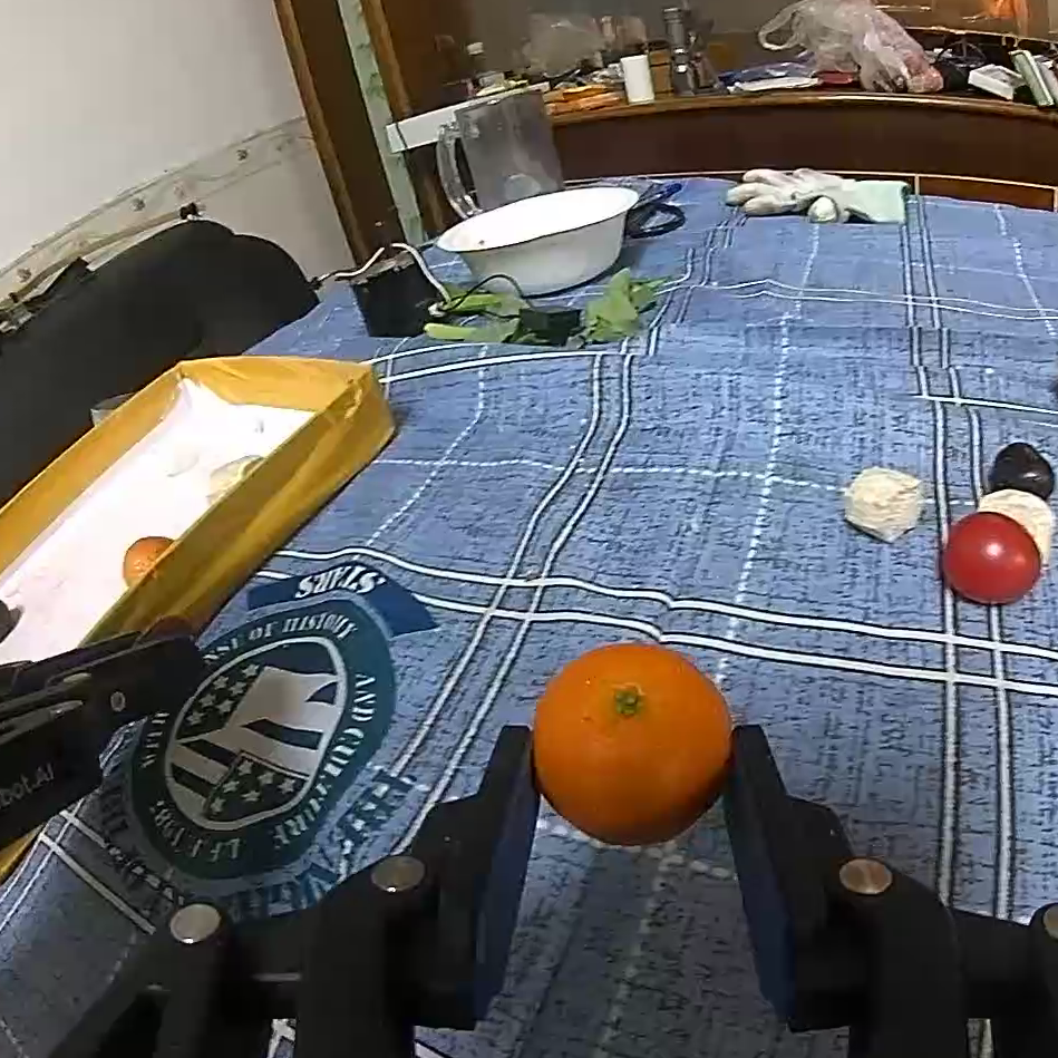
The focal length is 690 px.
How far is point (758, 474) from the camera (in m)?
0.27
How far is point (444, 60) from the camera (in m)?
1.02
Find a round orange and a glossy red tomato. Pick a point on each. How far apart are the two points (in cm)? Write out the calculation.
Round orange: at (631, 733), depth ~ 10.2 cm
Glossy red tomato: at (990, 556), depth ~ 18.6 cm
Offset across the image ~ 11.3 cm
Depth offset = 18.6 - 10.2 = 8.4 cm
Total distance = sqrt(offset across the image**2 + depth offset**2) = sqrt(11.3**2 + 8.4**2) = 14.1 cm
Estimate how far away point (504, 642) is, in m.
0.23
